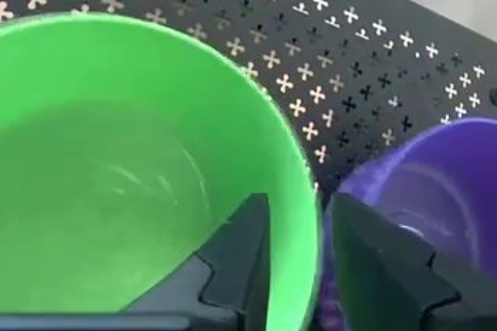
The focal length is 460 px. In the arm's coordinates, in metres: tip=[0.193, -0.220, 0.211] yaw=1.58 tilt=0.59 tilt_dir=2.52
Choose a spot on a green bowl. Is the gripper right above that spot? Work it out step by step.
Green bowl: at (70, 183)
Spot straight below the gripper: (272, 213)
Gap right in the image: about -0.054 m
Gap up in the image: about 0.008 m
Image right, in the arm's axes = (cos(yaw), sin(yaw)) = (cos(1.58), sin(1.58)) = (-0.009, 1.000)
Image up, in the arm's axes = (-sin(yaw), cos(yaw)) = (-1.000, -0.009)
Move = gap right * image right + gap up * image up = -0.054 * (-0.009, 1.000) + 0.008 * (-1.000, -0.009) = (-0.008, -0.054) m
Goal = tip + move = (0.193, -0.220) + (-0.008, -0.054) = (0.185, -0.274) m
Length of the move = sqrt((-0.008)^2 + (-0.054)^2) = 0.055 m
Lined up (within 0.02 m)? 0.055 >= 0.02, so no
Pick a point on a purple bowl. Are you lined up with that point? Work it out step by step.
Purple bowl: at (467, 206)
Spot straight below the gripper: (272, 213)
Gap right in the image: about 0.114 m
Gap up in the image: about -0.002 m
Image right, in the arm's axes = (cos(yaw), sin(yaw)) = (cos(1.58), sin(1.58)) = (-0.009, 1.000)
Image up, in the arm's axes = (-sin(yaw), cos(yaw)) = (-1.000, -0.009)
Move = gap right * image right + gap up * image up = 0.114 * (-0.009, 1.000) + (-0.002) * (-1.000, -0.009) = (0.001, 0.114) m
Goal = tip + move = (0.193, -0.220) + (0.001, 0.114) = (0.194, -0.106) m
Length of the move = sqrt(0.001^2 + 0.114^2) = 0.114 m
Lined up (within 0.02 m)? 0.114 >= 0.02, so no
